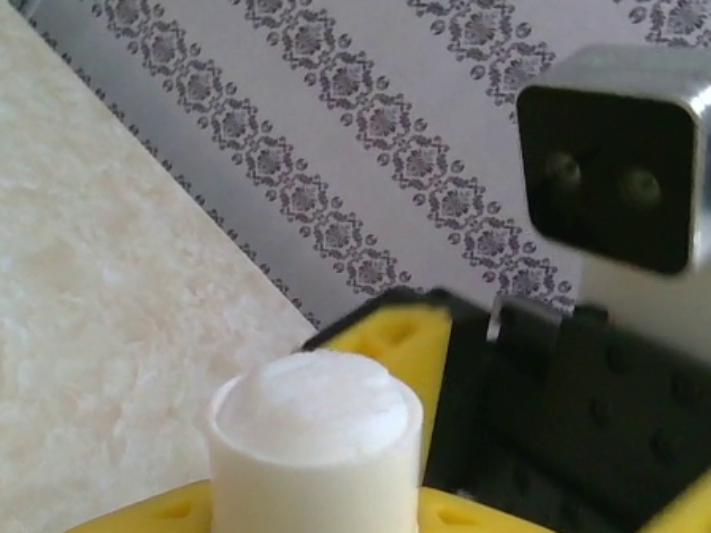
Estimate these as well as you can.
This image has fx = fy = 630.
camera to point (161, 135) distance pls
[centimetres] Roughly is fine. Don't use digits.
seventy-six centimetres
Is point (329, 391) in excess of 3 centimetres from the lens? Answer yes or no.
yes
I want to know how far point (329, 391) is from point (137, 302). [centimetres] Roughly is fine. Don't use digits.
fifty-two centimetres
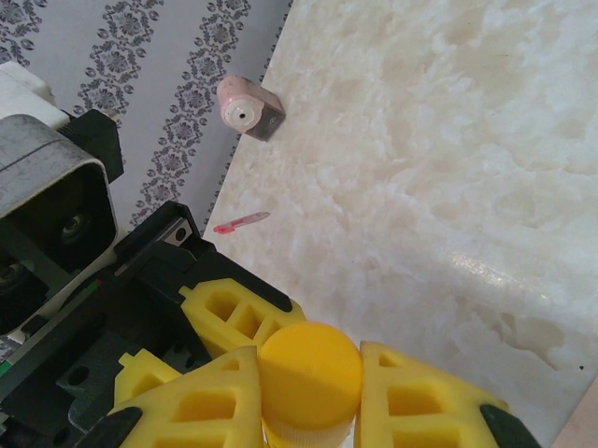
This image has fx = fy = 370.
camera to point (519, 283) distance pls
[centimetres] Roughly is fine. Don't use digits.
twenty-six centimetres
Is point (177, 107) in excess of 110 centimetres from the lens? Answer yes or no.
no
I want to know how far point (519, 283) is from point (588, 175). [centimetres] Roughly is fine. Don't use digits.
eight centimetres
